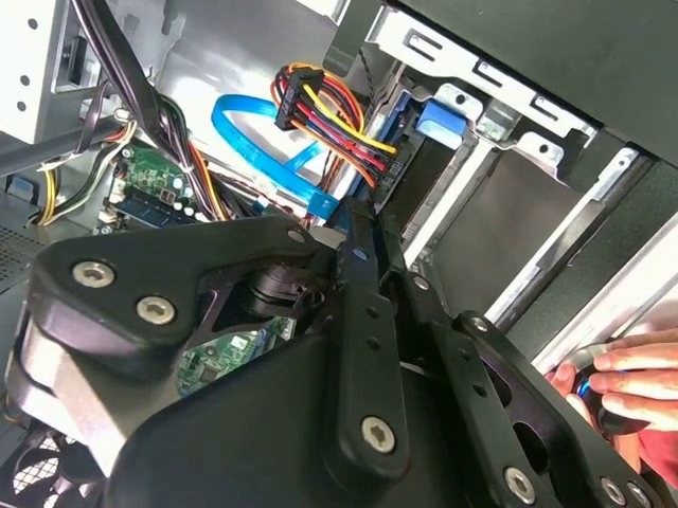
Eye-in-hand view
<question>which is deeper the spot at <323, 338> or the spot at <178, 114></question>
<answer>Looks like the spot at <178, 114>.</answer>
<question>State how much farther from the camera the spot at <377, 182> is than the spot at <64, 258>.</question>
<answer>Close to 9 cm.</answer>
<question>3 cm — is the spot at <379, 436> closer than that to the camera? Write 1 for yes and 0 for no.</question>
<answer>0</answer>
